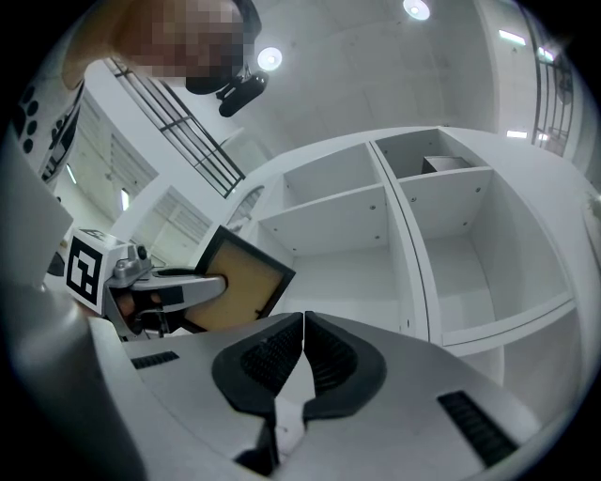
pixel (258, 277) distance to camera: 17.5 centimetres
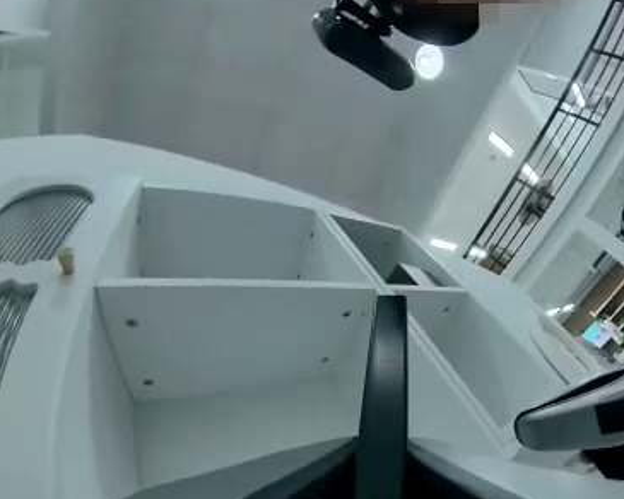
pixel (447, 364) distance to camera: 30.3 centimetres
